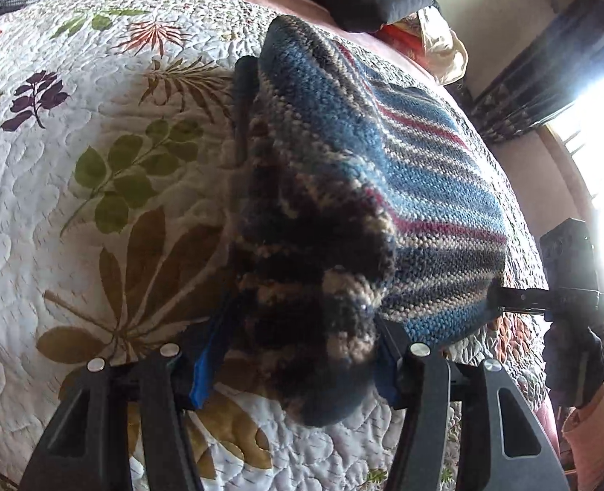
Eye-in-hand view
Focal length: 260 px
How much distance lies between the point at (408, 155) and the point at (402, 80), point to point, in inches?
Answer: They're about 17 inches apart.
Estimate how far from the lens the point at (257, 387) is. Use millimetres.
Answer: Maybe 117 millimetres.
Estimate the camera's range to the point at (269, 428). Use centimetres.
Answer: That's 11 centimetres.
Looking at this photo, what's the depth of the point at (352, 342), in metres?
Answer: About 0.08 metres from the camera.
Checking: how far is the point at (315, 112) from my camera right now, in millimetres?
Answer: Roughly 96 millimetres.
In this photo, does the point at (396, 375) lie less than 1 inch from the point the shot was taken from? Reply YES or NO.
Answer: NO
